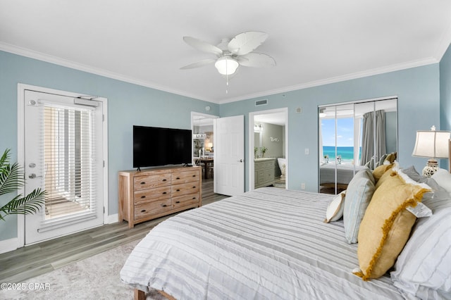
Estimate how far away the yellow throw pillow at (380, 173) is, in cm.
193.7
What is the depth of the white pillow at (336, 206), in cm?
161.0
